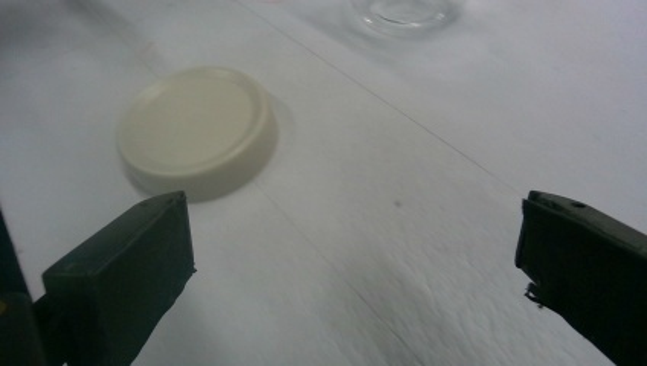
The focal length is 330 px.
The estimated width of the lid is 0.08 m.
